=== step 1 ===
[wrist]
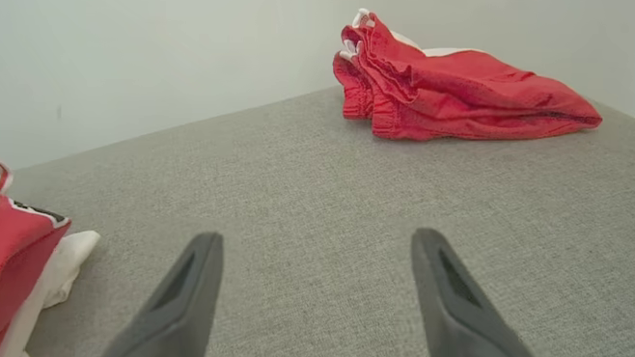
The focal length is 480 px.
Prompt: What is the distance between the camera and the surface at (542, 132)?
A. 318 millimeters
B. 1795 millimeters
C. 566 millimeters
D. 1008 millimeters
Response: A

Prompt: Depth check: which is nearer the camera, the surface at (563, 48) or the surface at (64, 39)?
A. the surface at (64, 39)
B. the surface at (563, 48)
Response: A

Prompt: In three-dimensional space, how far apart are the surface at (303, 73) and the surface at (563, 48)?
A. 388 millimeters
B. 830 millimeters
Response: A

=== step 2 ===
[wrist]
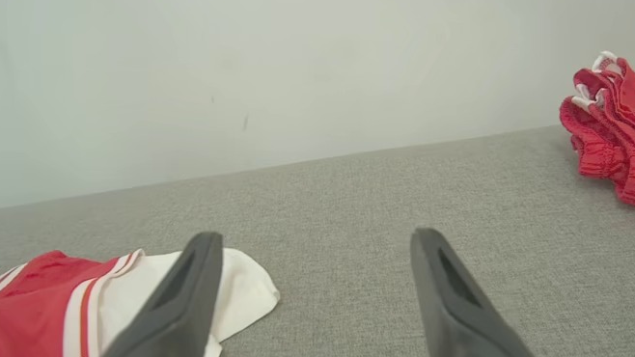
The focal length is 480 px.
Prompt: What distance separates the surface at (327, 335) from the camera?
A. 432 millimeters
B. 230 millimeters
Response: B

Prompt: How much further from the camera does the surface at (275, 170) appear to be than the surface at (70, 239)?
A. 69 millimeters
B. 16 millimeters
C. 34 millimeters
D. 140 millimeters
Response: A

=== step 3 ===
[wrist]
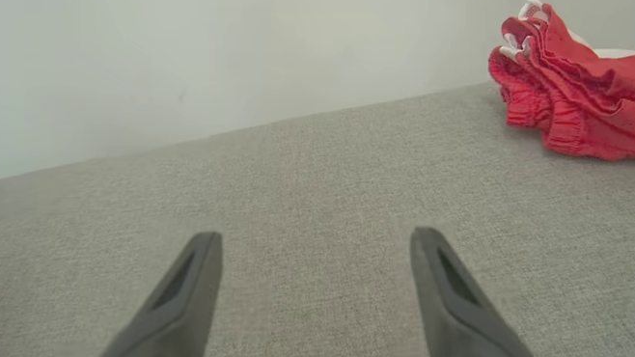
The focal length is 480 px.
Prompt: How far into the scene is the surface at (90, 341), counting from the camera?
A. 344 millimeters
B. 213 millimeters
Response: B

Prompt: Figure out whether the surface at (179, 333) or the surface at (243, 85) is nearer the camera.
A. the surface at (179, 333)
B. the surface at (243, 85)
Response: A

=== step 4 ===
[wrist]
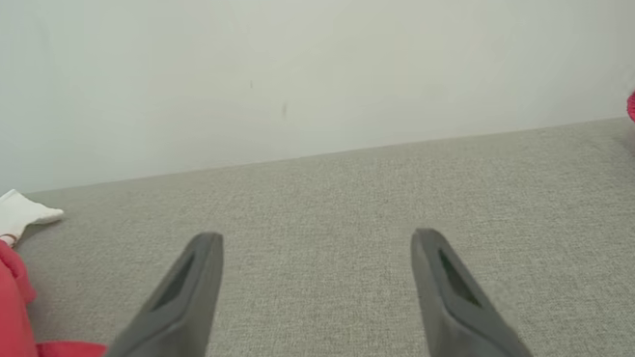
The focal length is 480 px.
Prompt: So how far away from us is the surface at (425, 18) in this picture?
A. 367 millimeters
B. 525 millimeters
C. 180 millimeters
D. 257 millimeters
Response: B

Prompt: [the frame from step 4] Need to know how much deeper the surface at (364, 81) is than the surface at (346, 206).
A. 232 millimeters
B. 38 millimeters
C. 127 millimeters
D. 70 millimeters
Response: A

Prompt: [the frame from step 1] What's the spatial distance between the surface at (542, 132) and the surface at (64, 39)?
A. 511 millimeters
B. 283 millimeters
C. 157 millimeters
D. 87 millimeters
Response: A

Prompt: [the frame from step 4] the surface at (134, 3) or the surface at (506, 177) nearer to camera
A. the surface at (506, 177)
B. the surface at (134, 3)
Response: A

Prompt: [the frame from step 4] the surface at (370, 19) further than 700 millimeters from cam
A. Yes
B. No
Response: B

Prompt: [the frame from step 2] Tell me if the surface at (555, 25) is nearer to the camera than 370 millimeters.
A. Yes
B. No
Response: B

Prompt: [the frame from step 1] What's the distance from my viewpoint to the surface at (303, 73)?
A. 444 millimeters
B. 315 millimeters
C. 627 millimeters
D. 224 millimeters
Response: C

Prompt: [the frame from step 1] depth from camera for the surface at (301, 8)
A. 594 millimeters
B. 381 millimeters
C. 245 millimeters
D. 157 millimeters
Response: A

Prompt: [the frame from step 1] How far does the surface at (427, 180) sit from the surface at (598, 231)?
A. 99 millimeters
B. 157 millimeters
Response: A

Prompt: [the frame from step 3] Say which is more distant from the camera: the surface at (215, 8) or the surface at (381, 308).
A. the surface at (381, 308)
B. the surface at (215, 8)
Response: B

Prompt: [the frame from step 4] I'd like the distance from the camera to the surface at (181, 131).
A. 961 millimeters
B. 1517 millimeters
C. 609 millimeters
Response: C

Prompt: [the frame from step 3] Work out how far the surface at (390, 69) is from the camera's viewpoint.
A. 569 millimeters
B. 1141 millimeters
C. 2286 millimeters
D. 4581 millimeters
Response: A

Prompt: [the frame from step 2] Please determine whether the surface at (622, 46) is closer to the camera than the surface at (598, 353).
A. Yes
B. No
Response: B

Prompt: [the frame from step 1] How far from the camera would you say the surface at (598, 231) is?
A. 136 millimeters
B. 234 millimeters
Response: B

